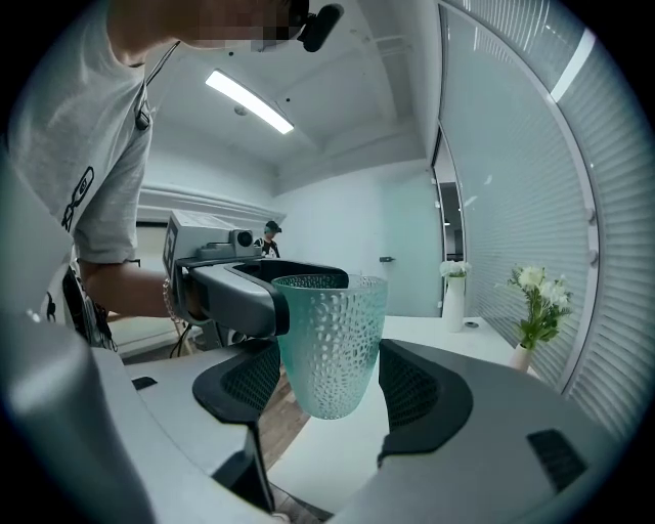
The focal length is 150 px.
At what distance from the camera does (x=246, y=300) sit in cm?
6.2

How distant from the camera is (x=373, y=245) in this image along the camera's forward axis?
7.778 feet

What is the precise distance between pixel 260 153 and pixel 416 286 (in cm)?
384.2

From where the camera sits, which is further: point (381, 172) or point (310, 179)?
point (310, 179)

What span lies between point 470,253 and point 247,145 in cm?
377.5

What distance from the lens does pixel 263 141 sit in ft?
7.873

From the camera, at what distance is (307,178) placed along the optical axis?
2.870 meters

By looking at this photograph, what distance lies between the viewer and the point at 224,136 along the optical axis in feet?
6.627

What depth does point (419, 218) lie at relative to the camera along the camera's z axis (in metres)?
2.016

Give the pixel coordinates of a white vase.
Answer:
(453,296)

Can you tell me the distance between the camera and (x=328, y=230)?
271.4 centimetres

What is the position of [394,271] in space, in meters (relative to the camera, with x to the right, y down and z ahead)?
(1.006, 0.144, 2.245)

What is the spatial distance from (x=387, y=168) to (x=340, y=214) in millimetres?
1089

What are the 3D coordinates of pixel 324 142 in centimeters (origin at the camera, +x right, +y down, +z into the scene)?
(-7.0, -240.6, 265.6)

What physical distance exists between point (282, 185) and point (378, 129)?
2241mm

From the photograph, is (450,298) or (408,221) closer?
(450,298)

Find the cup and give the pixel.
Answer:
(330, 343)

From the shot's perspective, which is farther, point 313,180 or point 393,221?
point 313,180

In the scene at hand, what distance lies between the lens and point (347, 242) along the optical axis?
256.2cm
